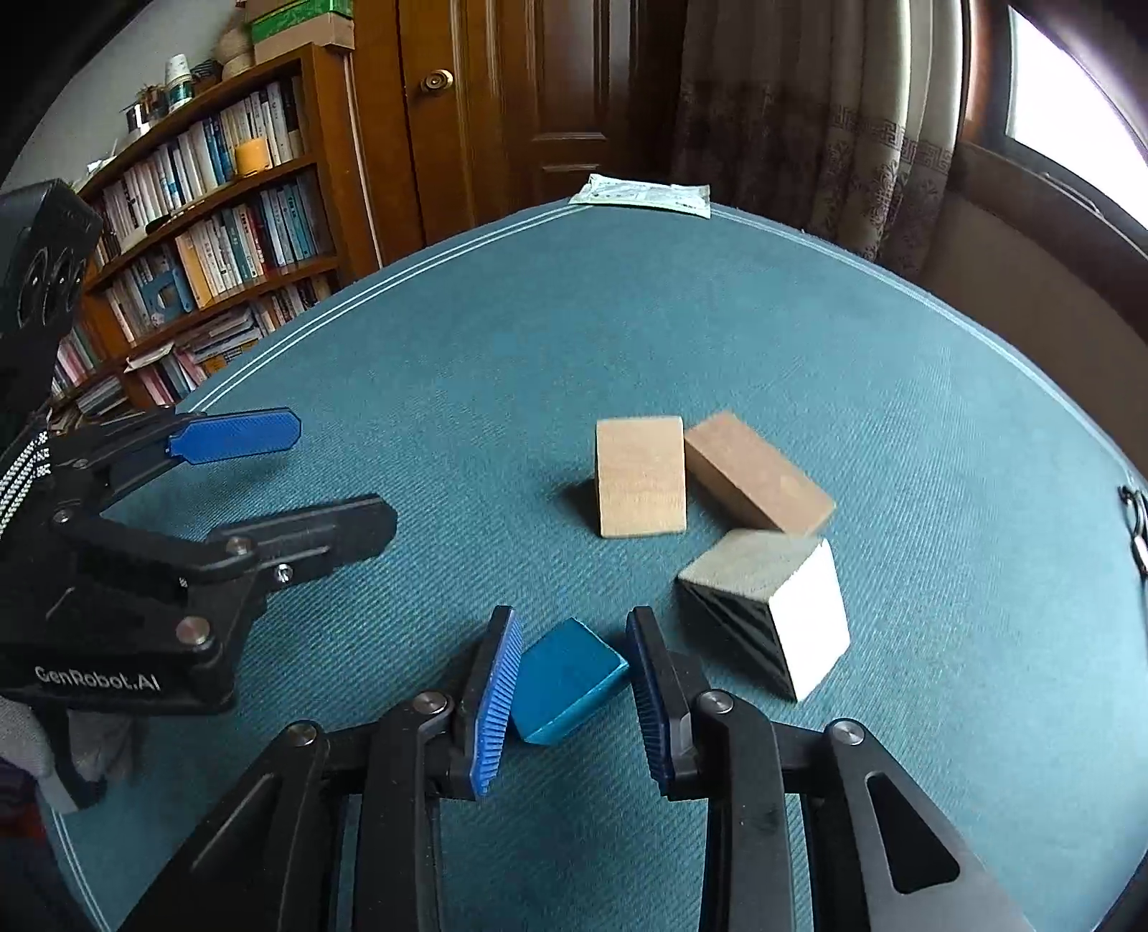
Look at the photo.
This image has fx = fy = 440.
1. After img = np.flipud(img), which side of the brown rectangular block located at (x=758, y=474) is the blue triangular block located at (x=567, y=682) on, left or right?
Left.
2. Would a robot be mistaken if it reported that the blue triangular block located at (x=567, y=682) appears right of the brown rectangular block located at (x=758, y=474) in the camera image?
Yes.
